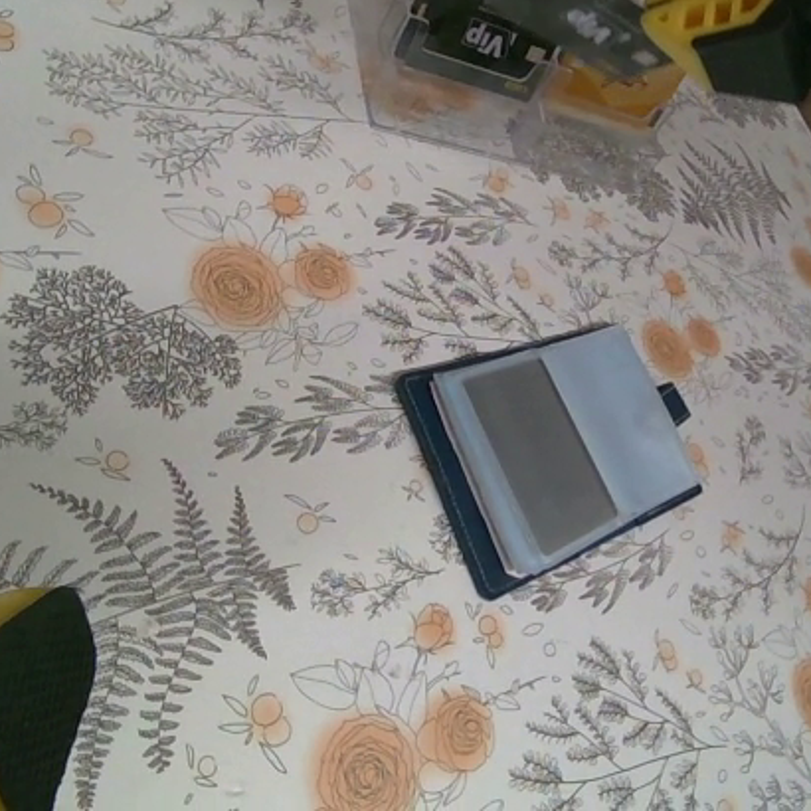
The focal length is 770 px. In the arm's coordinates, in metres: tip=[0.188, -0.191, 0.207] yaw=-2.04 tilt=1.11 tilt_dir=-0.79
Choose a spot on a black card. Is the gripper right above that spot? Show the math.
Black card: pixel (562, 0)
Going straight down, the gripper lands at: (124, 742)
Error right in the image ≈ 0.090 m
Error up in the image ≈ 0.265 m
Image right, in the arm's axes = (cos(yaw), sin(yaw)) = (cos(-2.04), sin(-2.04)) = (-0.452, -0.892)
Image up, in the arm's axes = (-sin(yaw), cos(yaw)) = (0.892, -0.452)
Move = error right × image right + error up × image up = 0.090 × (-0.452, -0.892) + 0.265 × (0.892, -0.452) = (0.196, -0.200) m
New position = tip + move = (0.188, -0.191) + (0.196, -0.200) = (0.384, -0.391) m
Length of the move = √(0.196² + (-0.200)²) = 0.280 m
Lined up (within 0.02 m)? 0.280 ≥ 0.02, so no
